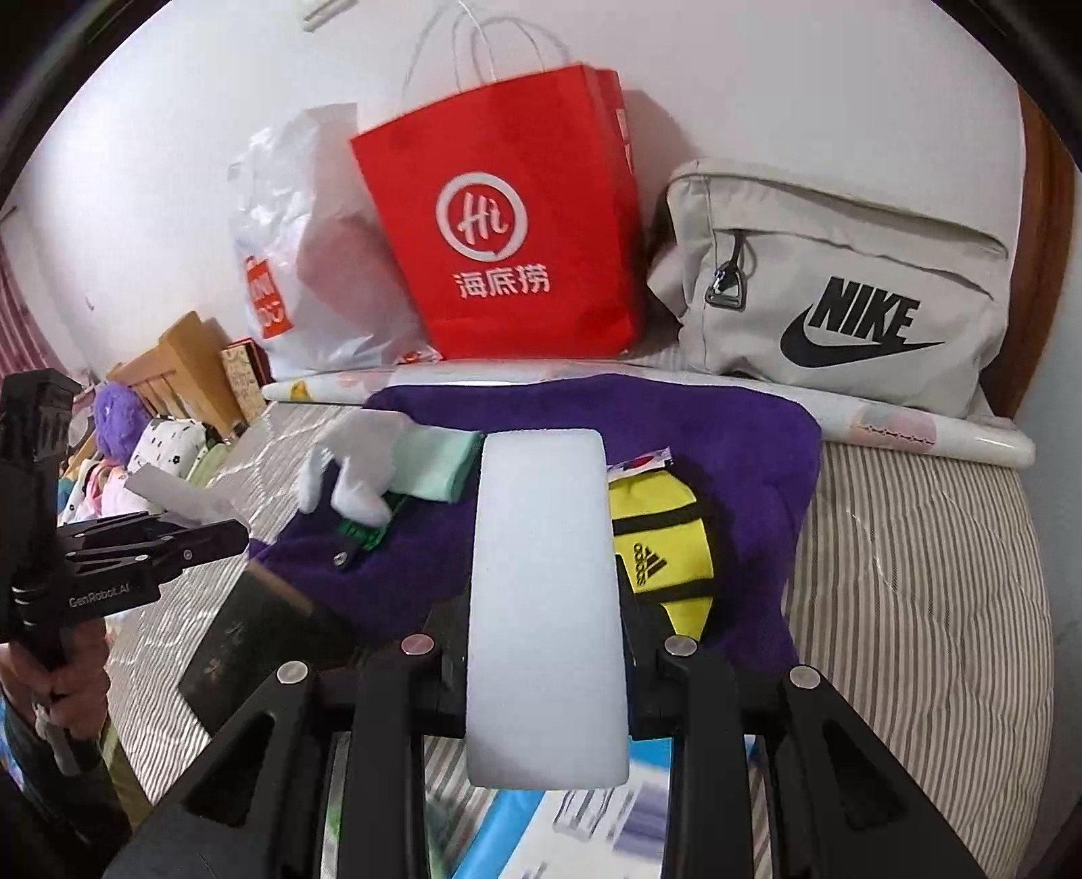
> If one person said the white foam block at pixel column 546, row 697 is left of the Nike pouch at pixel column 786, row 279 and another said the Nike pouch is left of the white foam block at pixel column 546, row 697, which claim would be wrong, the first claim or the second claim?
The second claim
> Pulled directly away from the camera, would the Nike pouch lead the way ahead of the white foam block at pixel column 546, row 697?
Yes
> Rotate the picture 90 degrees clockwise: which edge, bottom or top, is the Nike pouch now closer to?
Bottom
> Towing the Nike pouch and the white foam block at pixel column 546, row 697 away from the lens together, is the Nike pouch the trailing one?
No
